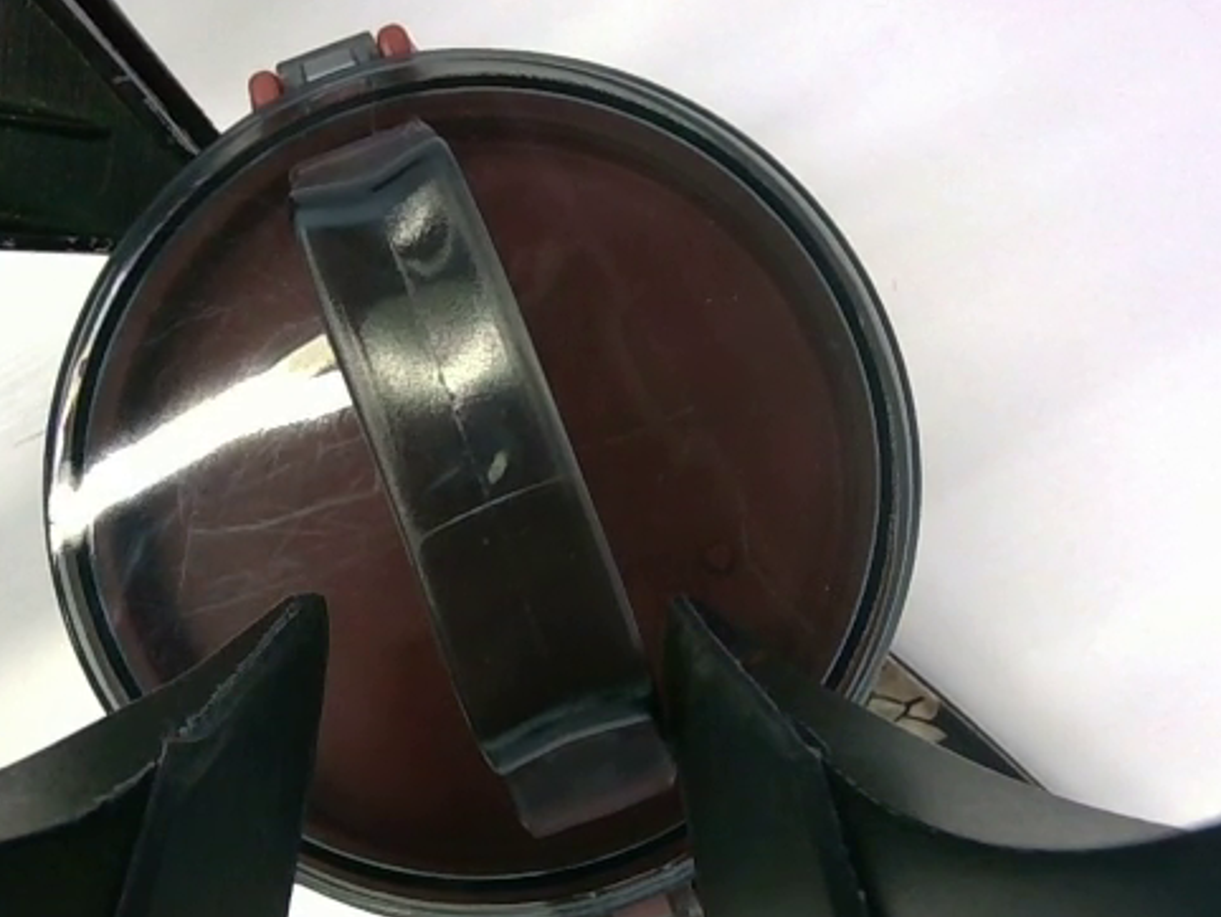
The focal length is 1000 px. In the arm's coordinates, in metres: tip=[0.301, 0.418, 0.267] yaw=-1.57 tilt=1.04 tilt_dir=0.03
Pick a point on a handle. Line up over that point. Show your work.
Handle: at (426, 328)
Spot straight below the gripper: (489, 613)
Gap right in the picture ≈ -0.006 m
Gap up in the picture ≈ 0.034 m
Picture right, in the arm's axes = (cos(yaw), sin(yaw)) = (cos(-1.57), sin(-1.57)) = (0.001, -1.000)
Picture up, in the arm's axes = (-sin(yaw), cos(yaw)) = (1.000, 0.001)
Move = gap right × picture right + gap up × picture up = -0.006 × (0.001, -1.000) + 0.034 × (1.000, 0.001) = (0.034, 0.006) m
New position = tip + move = (0.301, 0.418) + (0.034, 0.006) = (0.335, 0.424) m
Length of the move = √(0.034² + 0.006²) = 0.035 m
Lined up before moving (within 0.02 m)? 0.035 ≥ 0.02, so no
